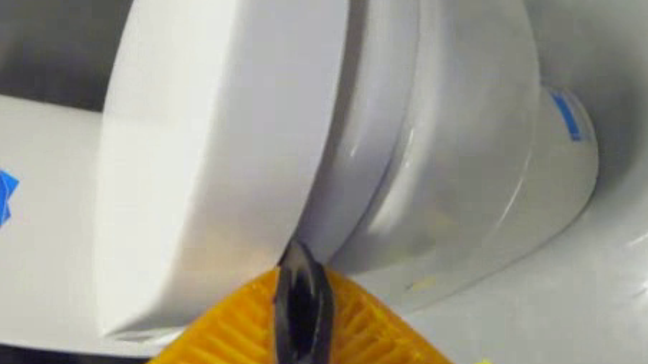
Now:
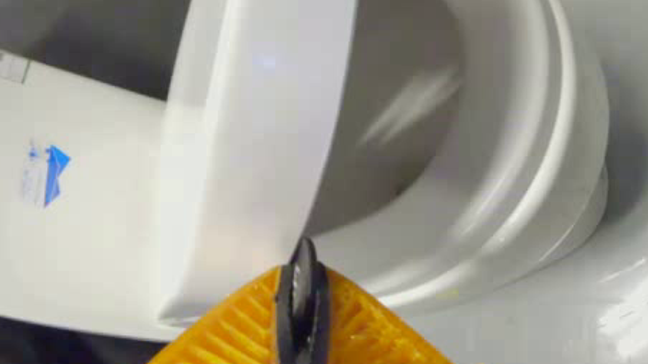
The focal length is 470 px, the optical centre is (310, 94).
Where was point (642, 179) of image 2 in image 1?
[637, 134]
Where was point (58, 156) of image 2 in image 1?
[6, 180]
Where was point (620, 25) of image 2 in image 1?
out of view
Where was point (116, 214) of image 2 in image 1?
[68, 231]
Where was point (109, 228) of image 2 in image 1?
[61, 246]
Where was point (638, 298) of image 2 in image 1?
out of view
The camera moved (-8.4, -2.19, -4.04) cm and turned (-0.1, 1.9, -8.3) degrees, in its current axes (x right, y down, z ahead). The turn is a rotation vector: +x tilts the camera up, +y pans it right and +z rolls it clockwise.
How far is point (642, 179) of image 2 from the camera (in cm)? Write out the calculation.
In image 1: (637, 134)
Lens distortion: too large to triangulate
Estimated depth ≈ 46.0 cm
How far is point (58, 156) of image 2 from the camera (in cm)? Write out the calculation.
In image 1: (6, 180)
Lens distortion: too large to triangulate
Estimated depth ≈ 46.0 cm
